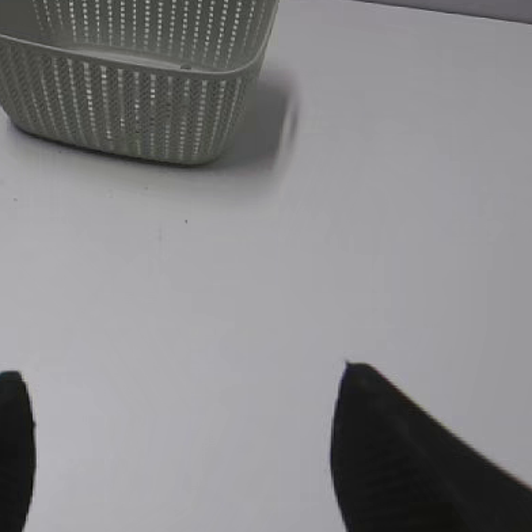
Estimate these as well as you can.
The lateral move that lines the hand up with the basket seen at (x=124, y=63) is 3 cm left.
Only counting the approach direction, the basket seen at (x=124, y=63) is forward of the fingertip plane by 34 cm.
